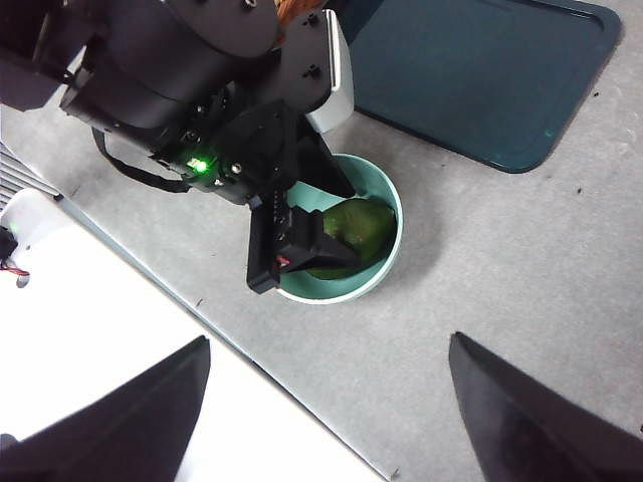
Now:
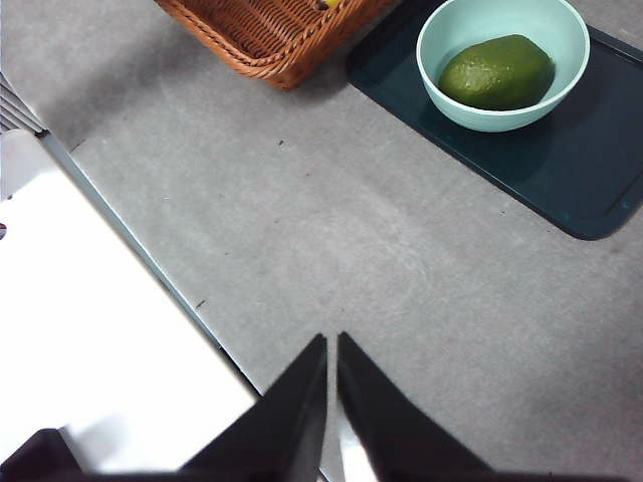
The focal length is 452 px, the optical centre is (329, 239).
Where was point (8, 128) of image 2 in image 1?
[17, 188]
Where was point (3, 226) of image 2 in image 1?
[26, 273]
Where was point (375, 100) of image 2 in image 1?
hidden
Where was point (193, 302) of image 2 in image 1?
[193, 302]
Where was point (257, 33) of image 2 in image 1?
hidden
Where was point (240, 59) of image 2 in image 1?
hidden
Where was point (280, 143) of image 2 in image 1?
hidden
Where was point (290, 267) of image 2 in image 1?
hidden
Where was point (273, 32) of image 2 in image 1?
hidden
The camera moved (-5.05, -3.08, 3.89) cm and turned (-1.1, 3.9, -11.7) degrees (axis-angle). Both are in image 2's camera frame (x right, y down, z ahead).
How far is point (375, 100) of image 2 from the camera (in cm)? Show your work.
Same point in image 1: hidden, so can't triangulate
Depth ≈ 40.2 cm
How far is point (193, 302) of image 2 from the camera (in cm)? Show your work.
Same point in image 1: (193, 302)
Lens distortion: small
With the camera's turn undone = (193, 302) rotated by (1.1, -3.9, 11.7) degrees = (150, 262)
Shift in x = 150 − 193 = -43 px
Pixels from centre = 150 − 329 = -179 px
Depth = (focal length × move right − pixels from centre × move ahead) ÷ shift = (452 × (-5.05) − (-179) × 3.89) ÷ (-43) = (-2282.6 − (-696.31)) ÷ (-43) = -1586.29 ÷ (-43) = 36.9 cm
